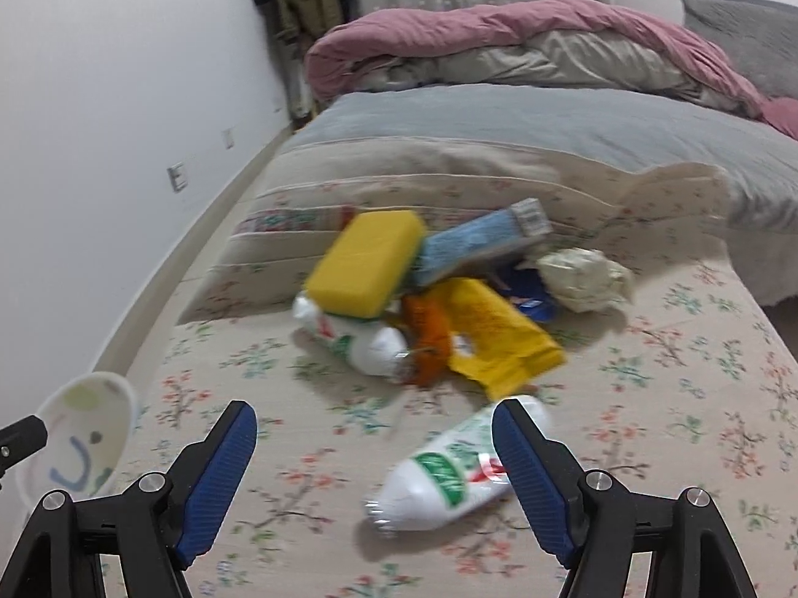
- the yellow sponge at (367, 261) length estimate: 0.093 m.
- Distance (the grey sheet at (630, 131), the floral bed cover at (678, 391)): 0.411 m.
